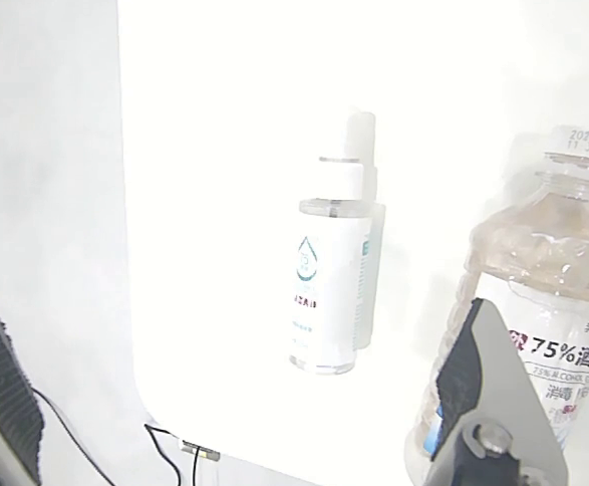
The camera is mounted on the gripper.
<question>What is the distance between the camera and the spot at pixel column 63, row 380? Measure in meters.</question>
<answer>1.246 meters</answer>
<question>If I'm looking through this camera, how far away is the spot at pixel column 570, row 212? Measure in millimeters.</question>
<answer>213 millimeters</answer>
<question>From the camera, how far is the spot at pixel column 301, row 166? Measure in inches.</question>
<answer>11.4 inches</answer>
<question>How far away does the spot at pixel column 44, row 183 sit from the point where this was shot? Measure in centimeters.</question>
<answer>116.6 centimeters</answer>
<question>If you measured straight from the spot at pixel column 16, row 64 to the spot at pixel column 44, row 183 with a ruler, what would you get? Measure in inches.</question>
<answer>11.9 inches</answer>
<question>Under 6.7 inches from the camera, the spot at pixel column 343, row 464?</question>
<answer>no</answer>
